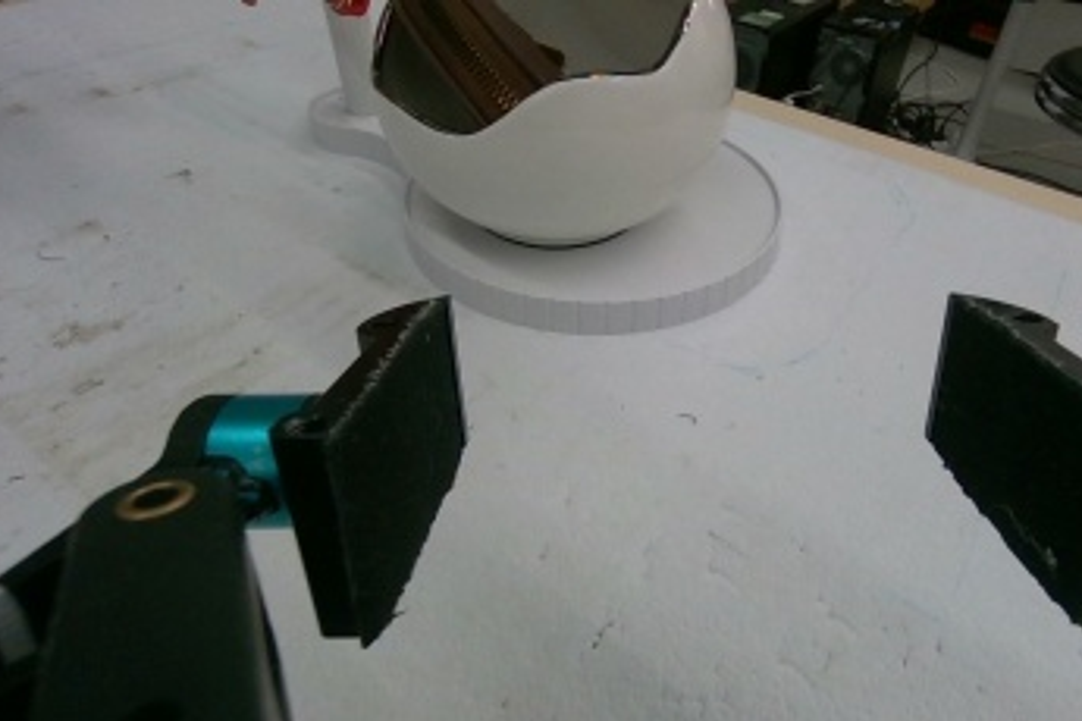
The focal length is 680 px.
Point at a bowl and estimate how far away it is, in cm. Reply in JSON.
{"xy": [556, 142], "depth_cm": 21.0}
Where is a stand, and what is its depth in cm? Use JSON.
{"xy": [606, 264], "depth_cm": 26.6}
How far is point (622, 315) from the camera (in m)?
0.25
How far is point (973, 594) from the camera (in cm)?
18.5
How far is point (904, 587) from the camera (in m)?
0.19
